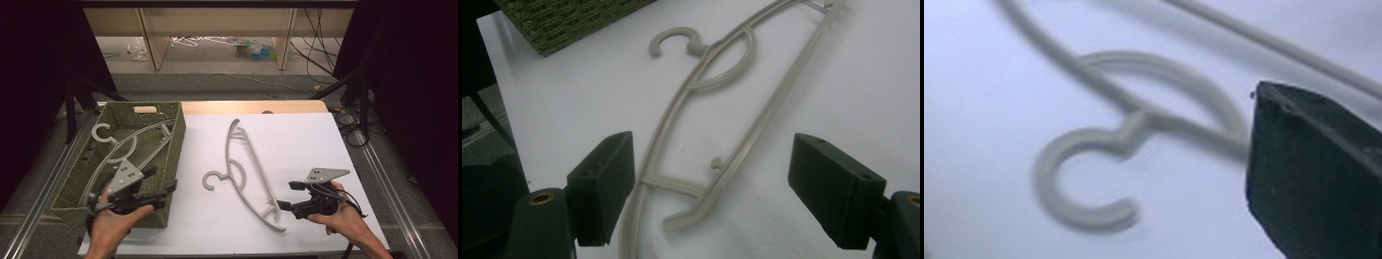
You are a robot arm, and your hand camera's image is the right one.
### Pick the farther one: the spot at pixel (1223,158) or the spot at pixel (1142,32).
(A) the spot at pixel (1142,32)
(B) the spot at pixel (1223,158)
(A) the spot at pixel (1142,32)

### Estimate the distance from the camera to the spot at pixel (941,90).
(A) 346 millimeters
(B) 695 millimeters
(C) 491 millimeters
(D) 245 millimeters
(A) 346 millimeters

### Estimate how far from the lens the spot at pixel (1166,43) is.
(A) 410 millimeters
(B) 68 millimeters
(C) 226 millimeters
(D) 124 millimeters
(A) 410 millimeters

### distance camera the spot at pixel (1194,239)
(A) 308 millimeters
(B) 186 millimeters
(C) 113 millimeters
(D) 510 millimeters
(A) 308 millimeters

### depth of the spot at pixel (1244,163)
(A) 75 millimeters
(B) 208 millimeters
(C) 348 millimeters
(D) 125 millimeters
(C) 348 millimeters

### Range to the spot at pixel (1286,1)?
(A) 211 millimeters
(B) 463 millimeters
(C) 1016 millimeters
(B) 463 millimeters

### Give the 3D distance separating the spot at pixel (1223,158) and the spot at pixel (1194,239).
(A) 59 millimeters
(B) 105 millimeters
(A) 59 millimeters

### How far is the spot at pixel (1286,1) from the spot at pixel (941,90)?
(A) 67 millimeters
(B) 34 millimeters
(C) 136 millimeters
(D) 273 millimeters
(D) 273 millimeters

